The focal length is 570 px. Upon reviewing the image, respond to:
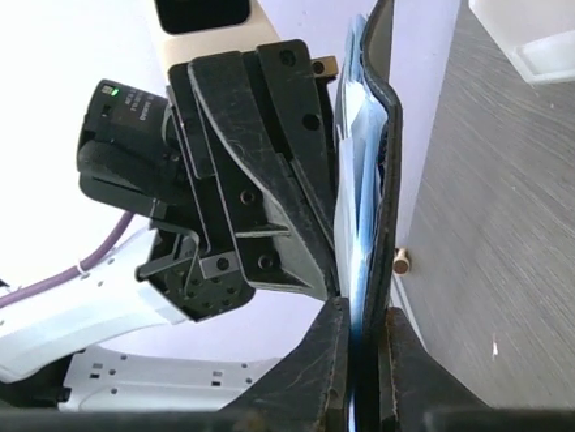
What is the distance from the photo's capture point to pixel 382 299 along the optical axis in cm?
11.5

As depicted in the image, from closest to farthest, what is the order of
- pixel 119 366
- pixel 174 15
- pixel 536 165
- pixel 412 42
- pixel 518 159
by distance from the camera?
pixel 174 15
pixel 536 165
pixel 518 159
pixel 119 366
pixel 412 42

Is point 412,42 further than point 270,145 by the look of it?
Yes

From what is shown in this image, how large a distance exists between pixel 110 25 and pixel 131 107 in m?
0.426

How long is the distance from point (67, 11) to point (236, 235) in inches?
22.02

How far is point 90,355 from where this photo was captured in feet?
1.715

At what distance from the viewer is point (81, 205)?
0.787 meters

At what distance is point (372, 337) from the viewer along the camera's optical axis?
111 millimetres

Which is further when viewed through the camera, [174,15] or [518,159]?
[518,159]

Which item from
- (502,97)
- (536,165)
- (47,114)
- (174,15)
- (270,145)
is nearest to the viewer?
(270,145)

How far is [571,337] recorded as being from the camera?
312 mm

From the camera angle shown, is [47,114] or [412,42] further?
[47,114]

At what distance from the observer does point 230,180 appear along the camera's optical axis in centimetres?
25.3

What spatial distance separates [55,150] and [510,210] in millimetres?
579

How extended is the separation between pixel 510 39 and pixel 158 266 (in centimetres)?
26.6

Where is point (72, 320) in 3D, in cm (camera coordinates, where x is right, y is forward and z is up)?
(-14.9, 42.3, -7.5)

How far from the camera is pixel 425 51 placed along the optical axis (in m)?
0.698

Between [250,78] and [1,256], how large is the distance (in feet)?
2.259

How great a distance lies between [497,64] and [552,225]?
195 millimetres

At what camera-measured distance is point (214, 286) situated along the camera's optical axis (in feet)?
1.248

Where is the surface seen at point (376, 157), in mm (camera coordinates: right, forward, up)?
(20, 125, 13)

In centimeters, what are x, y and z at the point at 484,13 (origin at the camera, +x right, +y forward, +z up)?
(12.1, 33.6, 12.4)

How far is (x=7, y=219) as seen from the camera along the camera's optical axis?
804 mm
